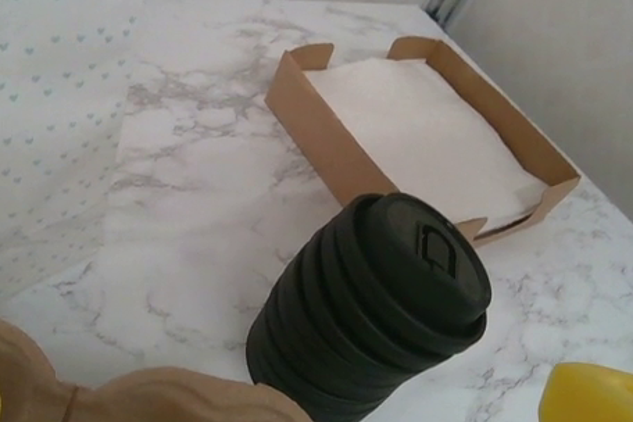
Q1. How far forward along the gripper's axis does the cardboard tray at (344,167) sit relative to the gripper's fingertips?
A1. The cardboard tray at (344,167) is 324 mm ahead.

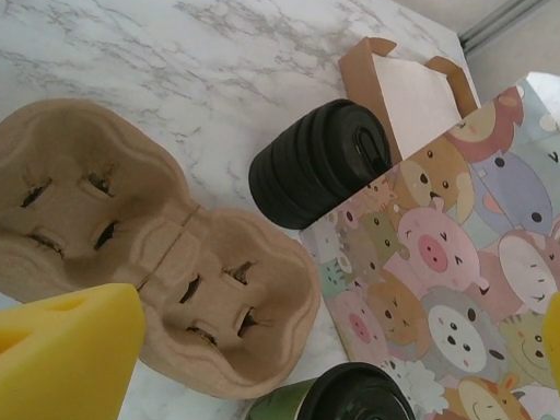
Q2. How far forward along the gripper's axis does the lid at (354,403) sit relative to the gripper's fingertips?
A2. The lid at (354,403) is 80 mm ahead.

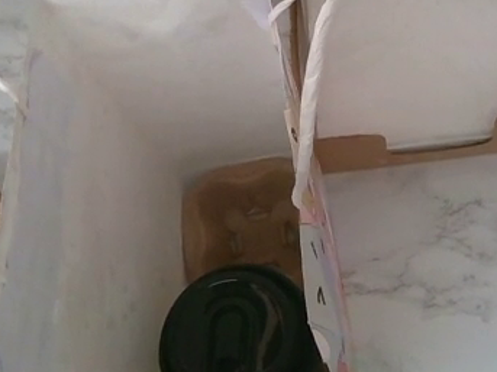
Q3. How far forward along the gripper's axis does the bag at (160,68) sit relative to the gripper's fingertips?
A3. The bag at (160,68) is 249 mm ahead.

